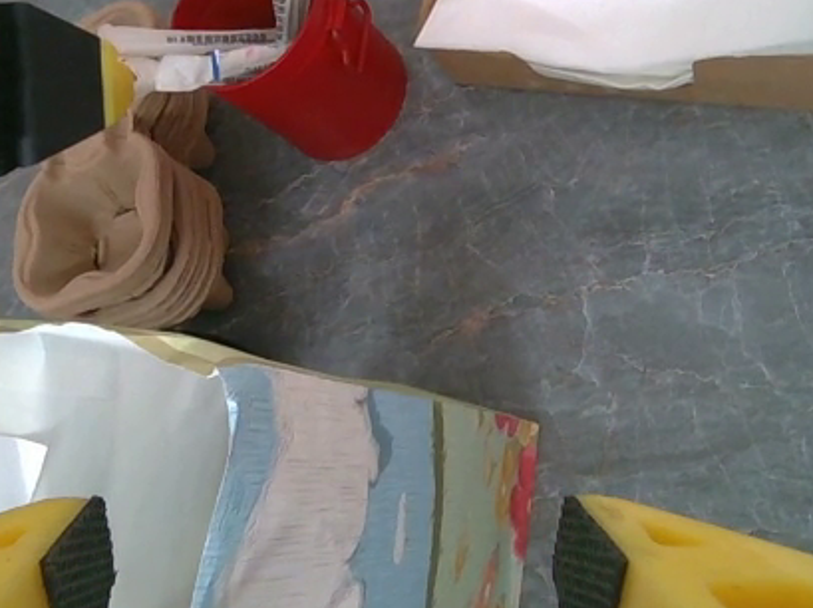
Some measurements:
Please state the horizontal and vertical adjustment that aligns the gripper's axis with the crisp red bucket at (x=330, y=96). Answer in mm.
right 1; down 47

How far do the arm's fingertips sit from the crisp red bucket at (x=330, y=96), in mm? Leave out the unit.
363

